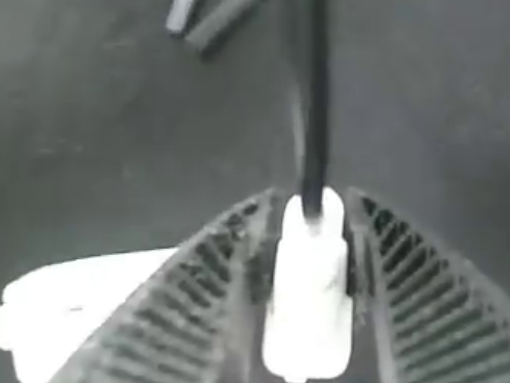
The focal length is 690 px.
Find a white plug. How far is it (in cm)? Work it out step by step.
Pixel: (306, 292)
Edge pixels: (274, 284), (346, 288)
Size in pixels = sqrt((346 - 274)^2 + (288 - 284)^2) = 72 px
Real size: about 1.3 cm
Depth = focal length * real size / size in pixels = 690 * 1.3 / 72 = 12.5 cm
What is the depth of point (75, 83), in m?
0.190
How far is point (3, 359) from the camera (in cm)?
19.4
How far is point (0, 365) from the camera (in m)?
0.194
